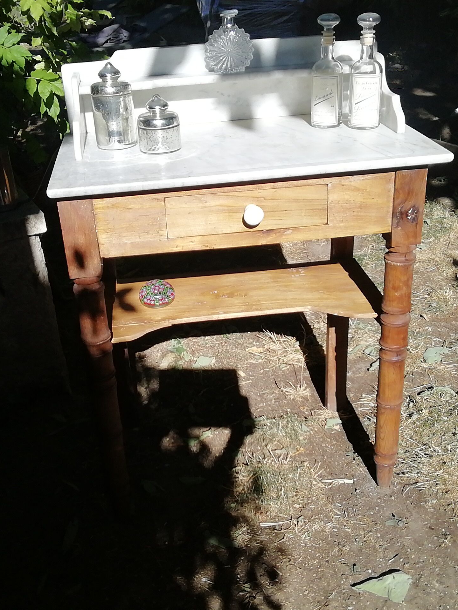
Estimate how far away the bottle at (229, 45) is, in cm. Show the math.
Opposite edges: (229, 9), (229, 73)
Actual span ≈ 13.3 cm
Span in pixels = 73 − 9 = 64 px
Focal length ≈ 660 px
Depth = focal length × actual span ÷ span in pixels = 660 × 13.3 ÷ 64 = 137.2 cm
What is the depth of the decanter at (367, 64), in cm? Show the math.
Opposite edges: (369, 12), (363, 128)
Actual span ≈ 23.4 cm
Span in pixels = √((369 − 363)² + (128 − 12)²) = 116 px
Depth = focal length × actual span ÷ span in pixels = 660 × 23.4 ÷ 116 = 133.1 cm
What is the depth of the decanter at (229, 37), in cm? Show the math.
Opposite edges: (228, 9), (228, 73)
Actual span ≈ 13.3 cm
Span in pixels = 73 − 9 = 64 px
Depth = focal length × actual span ÷ span in pixels = 660 × 13.3 ÷ 64 = 137.2 cm
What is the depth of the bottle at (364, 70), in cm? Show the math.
Opposite edges: (369, 12), (363, 129)
Actual span ≈ 23.4 cm
Span in pixels = √((369 − 363)² + (129 − 12)²) = 117 px
Depth = focal length × actual span ÷ span in pixels = 660 × 23.4 ÷ 117 = 132.0 cm
